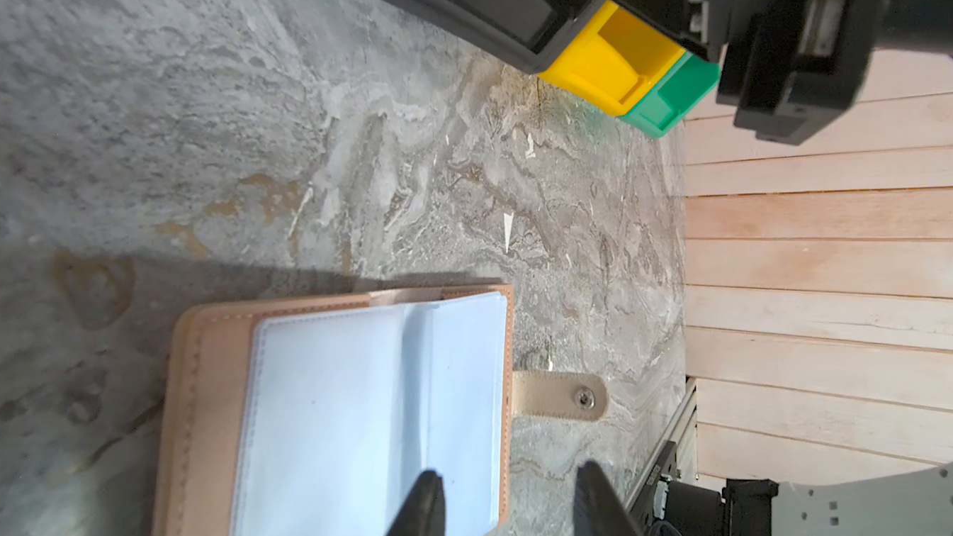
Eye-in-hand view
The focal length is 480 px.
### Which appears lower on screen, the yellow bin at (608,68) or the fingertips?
In the photo, the fingertips appear lower than the yellow bin at (608,68).

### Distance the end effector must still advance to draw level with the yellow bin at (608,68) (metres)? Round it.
0.20 metres or so.

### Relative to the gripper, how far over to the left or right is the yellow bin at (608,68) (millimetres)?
Should be 57 millimetres to the right.

